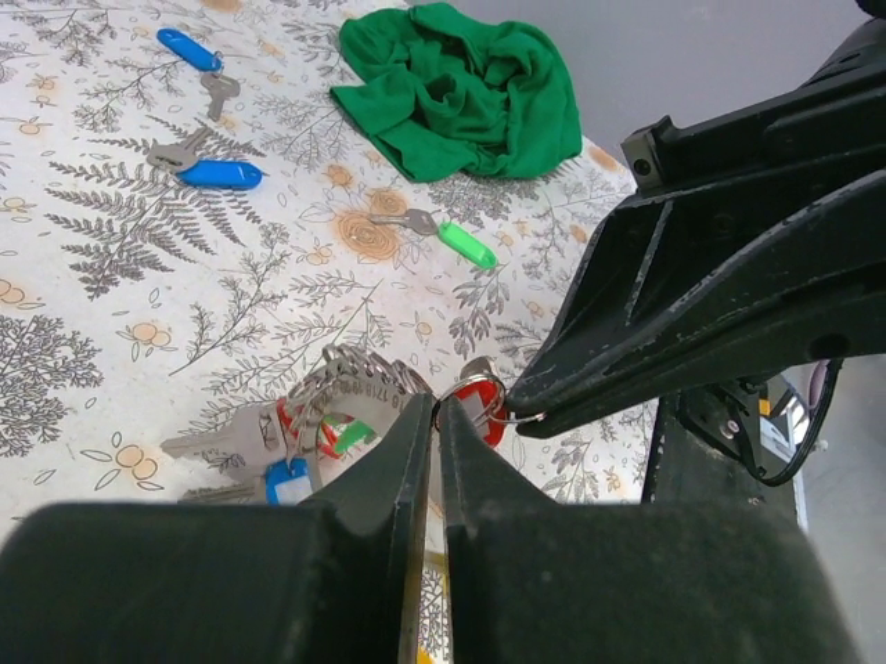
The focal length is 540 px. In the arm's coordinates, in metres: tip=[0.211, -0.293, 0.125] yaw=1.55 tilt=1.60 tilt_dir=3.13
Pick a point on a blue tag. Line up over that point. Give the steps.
Blue tag: pixel (287, 484)
Spot straight below the gripper: (315, 543)
Offset right in the picture ≈ -0.022 m
Offset up in the picture ≈ 0.003 m
Picture right, in the arm's axes = (cos(yaw), sin(yaw)) = (cos(1.55), sin(1.55)) = (0.021, 1.000)
Picture up, in the arm's axes = (-sin(yaw), cos(yaw)) = (-1.000, 0.021)
Move = offset right · picture right + offset up · picture up = -0.022 · (0.021, 1.000) + 0.003 · (-1.000, 0.021) = (-0.003, -0.022) m
New position = tip + move = (0.211, -0.293) + (-0.003, -0.022) = (0.208, -0.315) m
Distance to move = √((-0.003)² + (-0.022)²) = 0.022 m
Lined up already (within 0.02 m)? 0.022 ≥ 0.02, so no
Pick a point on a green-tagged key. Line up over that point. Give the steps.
Green-tagged key: pixel (453, 235)
Spot straight below the gripper: (315, 543)
Offset right in the picture ≈ 0.061 m
Offset up in the picture ≈ 0.224 m
Picture right, in the arm's axes = (cos(yaw), sin(yaw)) = (cos(1.55), sin(1.55)) = (0.021, 1.000)
Picture up, in the arm's axes = (-sin(yaw), cos(yaw)) = (-1.000, 0.021)
Move = offset right · picture right + offset up · picture up = 0.061 · (0.021, 1.000) + 0.224 · (-1.000, 0.021) = (-0.223, 0.066) m
New position = tip + move = (0.211, -0.293) + (-0.223, 0.066) = (-0.012, -0.227) m
Distance to move = √((-0.223)² + 0.066²) = 0.233 m
Lined up already (within 0.02 m)? 0.233 ≥ 0.02, so no
